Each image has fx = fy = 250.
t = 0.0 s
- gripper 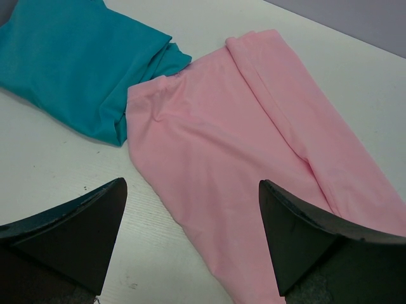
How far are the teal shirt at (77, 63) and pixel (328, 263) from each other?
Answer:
About 387 mm.
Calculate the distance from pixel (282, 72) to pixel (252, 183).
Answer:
About 220 mm.
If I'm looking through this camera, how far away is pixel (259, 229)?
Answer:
About 349 mm.
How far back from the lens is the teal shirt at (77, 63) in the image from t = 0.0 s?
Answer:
About 350 mm.
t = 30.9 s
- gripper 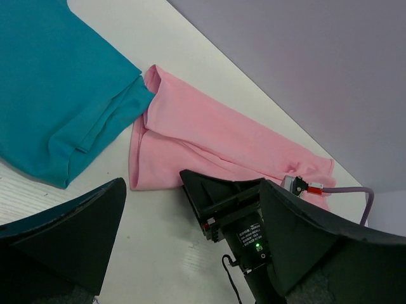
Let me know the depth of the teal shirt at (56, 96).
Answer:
About 299 mm.
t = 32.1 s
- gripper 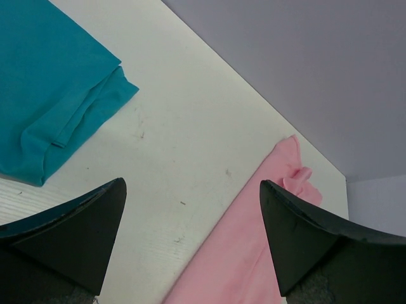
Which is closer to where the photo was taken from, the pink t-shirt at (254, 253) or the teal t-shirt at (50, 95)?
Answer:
The teal t-shirt.
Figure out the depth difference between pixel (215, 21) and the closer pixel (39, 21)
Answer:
About 189 mm.
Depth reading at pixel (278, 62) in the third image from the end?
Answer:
About 458 mm.
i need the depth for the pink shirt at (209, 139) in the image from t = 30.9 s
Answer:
About 461 mm.
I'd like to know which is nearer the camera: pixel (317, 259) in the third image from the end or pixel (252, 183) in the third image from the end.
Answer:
Pixel (317, 259) in the third image from the end.
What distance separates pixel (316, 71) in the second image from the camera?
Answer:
About 527 mm.
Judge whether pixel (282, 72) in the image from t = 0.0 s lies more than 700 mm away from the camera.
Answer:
No.
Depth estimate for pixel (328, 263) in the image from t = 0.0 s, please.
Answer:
About 68 mm.
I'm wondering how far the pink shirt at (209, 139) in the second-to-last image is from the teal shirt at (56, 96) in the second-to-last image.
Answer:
About 253 mm.
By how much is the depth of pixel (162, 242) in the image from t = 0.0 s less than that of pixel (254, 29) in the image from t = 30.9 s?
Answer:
161 mm.
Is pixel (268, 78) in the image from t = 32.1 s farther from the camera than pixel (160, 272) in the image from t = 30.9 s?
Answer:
Yes.
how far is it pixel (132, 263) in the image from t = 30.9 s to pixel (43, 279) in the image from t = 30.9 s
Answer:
About 272 mm.
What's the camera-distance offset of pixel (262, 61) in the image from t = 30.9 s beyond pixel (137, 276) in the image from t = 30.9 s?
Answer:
About 223 mm.
